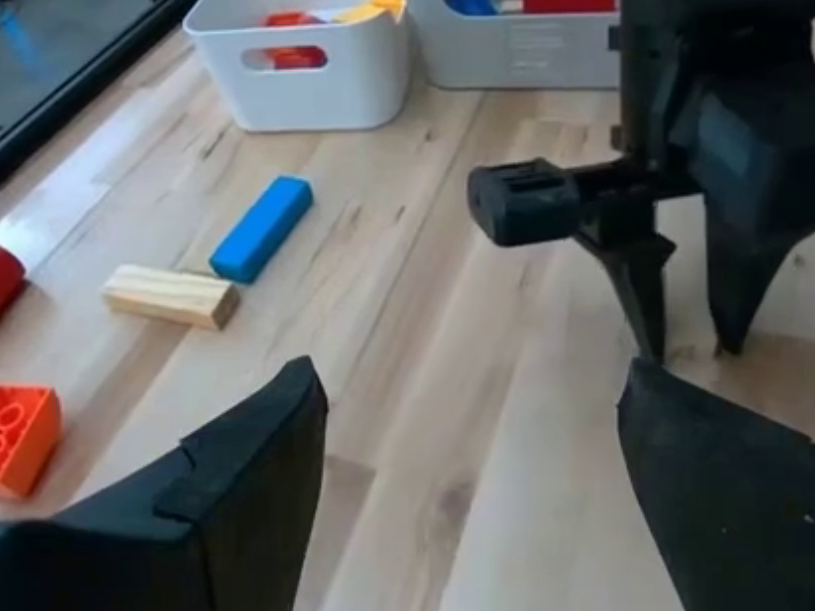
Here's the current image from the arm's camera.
1. How far in front of the end effector tip, along its axis, is the blue block seen at (256,237)?
0.261 metres
2. How far is the blue block seen at (256,237) laterally from where the fingertips are?
left by 0.100 metres
3. sideways offset the orange block seen at (4,447) vs gripper
left by 0.196 metres
4. In the wrist camera image, does the gripper need to move up or down to point straight at the orange block seen at (4,447)?
down
5. How much does the wrist need to advance for the fingertips to be even with the orange block seen at (4,447)?
0.150 metres
